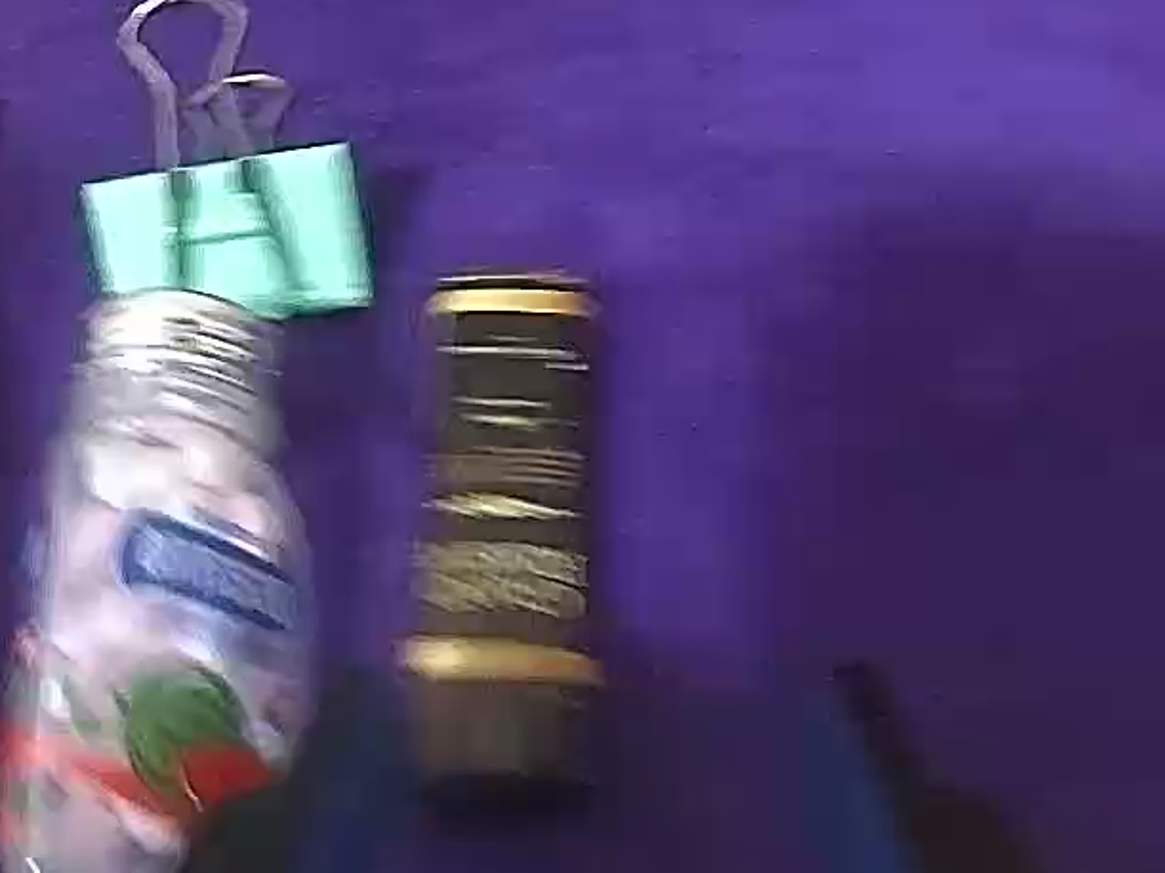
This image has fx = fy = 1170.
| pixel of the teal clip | (224, 235) |
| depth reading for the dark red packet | no dark red packet in view |
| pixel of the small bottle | (164, 597) |
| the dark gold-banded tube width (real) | 2.4 centimetres |
